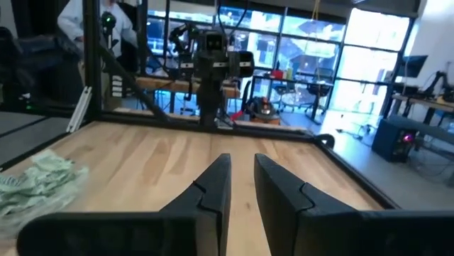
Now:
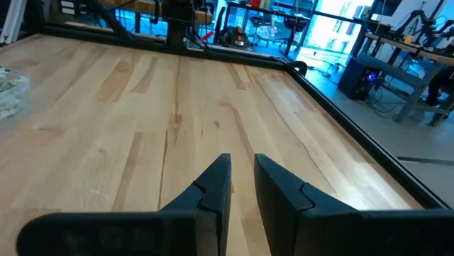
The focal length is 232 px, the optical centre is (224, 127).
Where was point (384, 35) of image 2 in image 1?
[413, 96]
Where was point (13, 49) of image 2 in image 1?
[75, 137]
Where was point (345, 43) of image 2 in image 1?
[372, 103]
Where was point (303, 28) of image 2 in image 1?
[327, 93]
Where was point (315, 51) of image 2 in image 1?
[342, 114]
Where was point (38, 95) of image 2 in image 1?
[91, 180]
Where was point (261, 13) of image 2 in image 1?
[284, 83]
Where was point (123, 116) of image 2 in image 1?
[162, 199]
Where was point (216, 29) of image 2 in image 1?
[243, 100]
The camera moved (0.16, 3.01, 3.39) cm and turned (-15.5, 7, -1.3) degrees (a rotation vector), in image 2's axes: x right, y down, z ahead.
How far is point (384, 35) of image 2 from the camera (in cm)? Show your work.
In image 1: (413, 96)
Lens distortion: small
Without the rotation = (413, 96) rotated by (15.5, -7, 1.3) degrees = (382, 38)
Disparity in y = 38 - 35 = 3 px, too small to triangulate
Depth by eye ~ 316.5 cm
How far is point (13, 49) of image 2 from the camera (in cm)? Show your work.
In image 1: (75, 137)
Lens distortion: small
Without the rotation = (75, 137) rotated by (15.5, -7, 1.3) degrees = (26, 67)
Disparity in y = 67 - 49 = 18 px
Pixels from centre = 67 - 127 = -60 px
Depth = (focal length * move down - pixels from centre * move ahead) / disparity = (232 * 3.01 - (-60) * 3.39) / 18 = (698.32 - (-203.4)) / 18 = 901.72 / 18 = 50.1 cm
